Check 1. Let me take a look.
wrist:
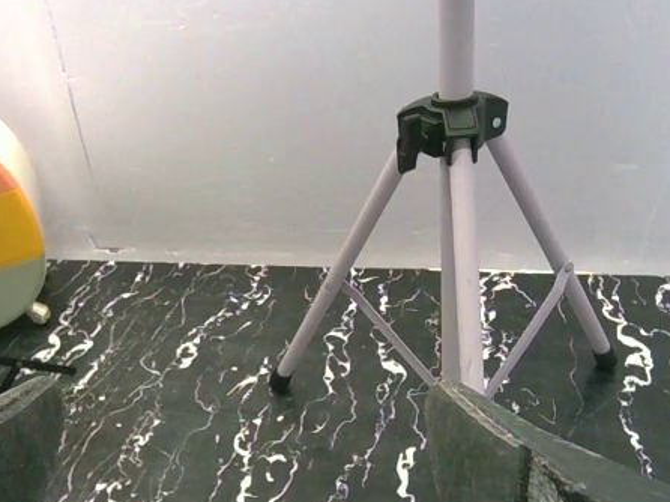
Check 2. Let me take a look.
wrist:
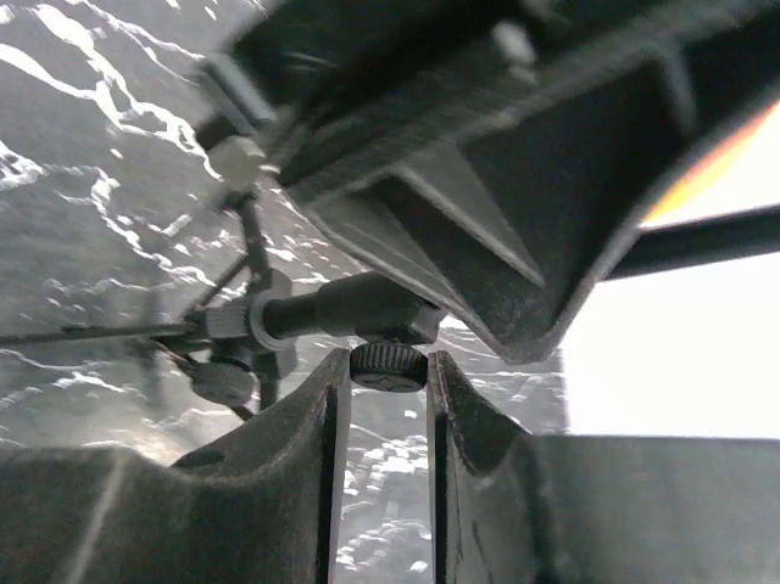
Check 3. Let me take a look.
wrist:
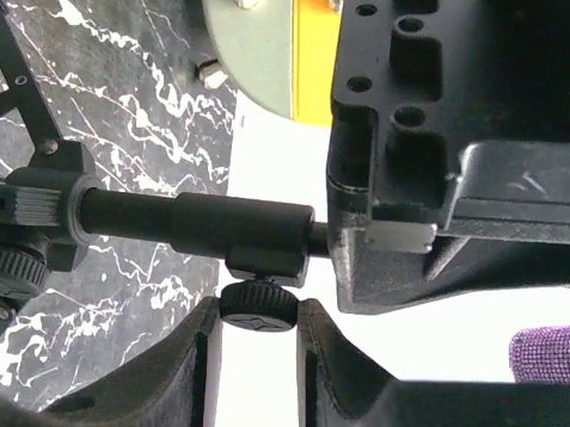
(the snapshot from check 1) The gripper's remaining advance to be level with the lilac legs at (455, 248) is 0.179 meters.
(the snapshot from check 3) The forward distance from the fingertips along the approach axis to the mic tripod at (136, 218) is 0.018 meters.
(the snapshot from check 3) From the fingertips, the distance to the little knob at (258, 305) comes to 0.013 meters.
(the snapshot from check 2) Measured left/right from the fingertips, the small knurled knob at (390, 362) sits 0.001 meters to the right.
